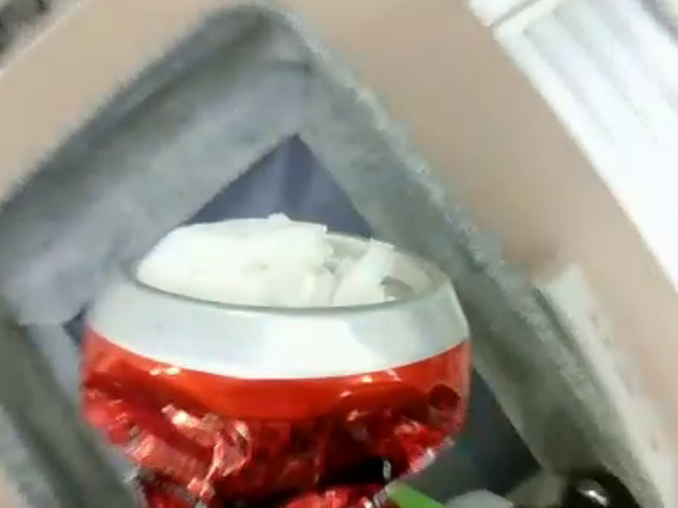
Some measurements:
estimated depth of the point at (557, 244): 293 mm
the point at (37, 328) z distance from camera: 315 mm
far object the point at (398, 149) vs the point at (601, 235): The point at (601, 235)
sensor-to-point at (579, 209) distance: 293 mm
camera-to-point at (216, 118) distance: 301 mm
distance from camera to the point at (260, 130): 305 mm
